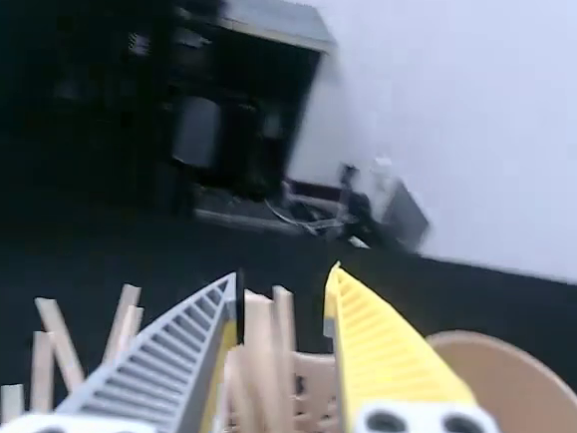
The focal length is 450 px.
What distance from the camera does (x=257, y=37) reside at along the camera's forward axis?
1372 millimetres

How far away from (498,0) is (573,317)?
0.782m

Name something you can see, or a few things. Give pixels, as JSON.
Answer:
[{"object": "chopsticks", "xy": [265, 357]}]

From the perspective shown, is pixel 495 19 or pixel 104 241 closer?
pixel 104 241

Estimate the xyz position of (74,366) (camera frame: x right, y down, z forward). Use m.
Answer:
(-0.164, 0.115, 0.345)

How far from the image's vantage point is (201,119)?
83.9 centimetres

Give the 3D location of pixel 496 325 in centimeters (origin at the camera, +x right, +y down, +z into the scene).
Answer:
(22.9, 12.0, 51.7)

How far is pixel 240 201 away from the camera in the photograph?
171.0 cm

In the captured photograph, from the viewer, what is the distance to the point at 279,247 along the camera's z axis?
0.523 meters

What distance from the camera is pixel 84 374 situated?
1.126 ft

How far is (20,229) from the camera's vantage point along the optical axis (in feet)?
1.445

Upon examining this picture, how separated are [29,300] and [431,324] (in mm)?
387

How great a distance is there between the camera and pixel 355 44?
1.535 meters

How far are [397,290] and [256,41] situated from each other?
3.556 ft

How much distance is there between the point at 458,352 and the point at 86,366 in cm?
27.6

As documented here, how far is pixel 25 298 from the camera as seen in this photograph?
0.380 m

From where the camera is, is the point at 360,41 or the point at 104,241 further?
the point at 360,41

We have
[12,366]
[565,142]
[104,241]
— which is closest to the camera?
[12,366]
